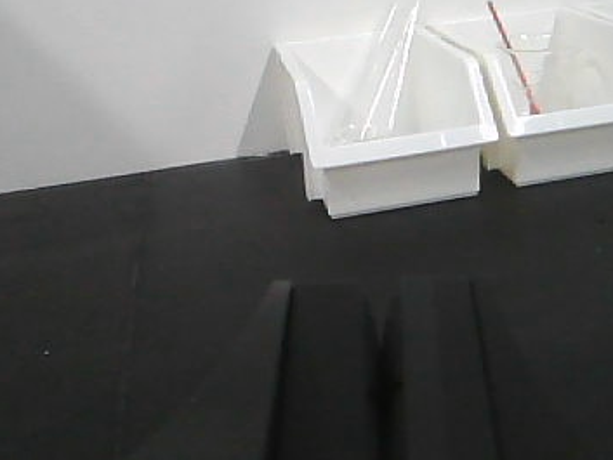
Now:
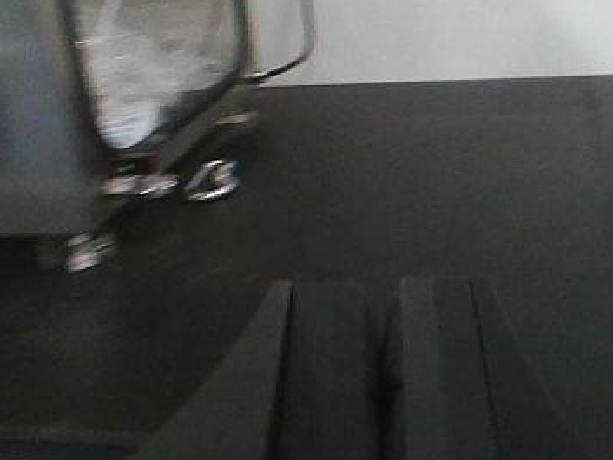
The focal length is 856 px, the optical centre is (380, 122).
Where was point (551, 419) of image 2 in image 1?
on the gripper
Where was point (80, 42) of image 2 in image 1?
out of view
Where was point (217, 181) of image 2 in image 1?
out of view
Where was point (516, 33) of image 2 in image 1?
[47, 130]
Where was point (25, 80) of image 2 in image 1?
out of view
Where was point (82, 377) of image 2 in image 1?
out of view
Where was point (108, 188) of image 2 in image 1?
out of view
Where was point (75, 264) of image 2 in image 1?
out of view
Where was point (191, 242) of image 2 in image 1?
out of view
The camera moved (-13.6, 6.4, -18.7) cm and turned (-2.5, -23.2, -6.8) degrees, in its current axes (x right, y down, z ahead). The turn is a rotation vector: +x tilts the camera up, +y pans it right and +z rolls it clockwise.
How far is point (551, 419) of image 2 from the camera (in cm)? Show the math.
Same point in image 1: it moves with the camera, so can't triangulate
Depth by eye ≈ 8.6 cm
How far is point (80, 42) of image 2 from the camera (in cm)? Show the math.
Same point in image 1: out of view, so can't triangulate
Depth by eye ≈ 62.6 cm
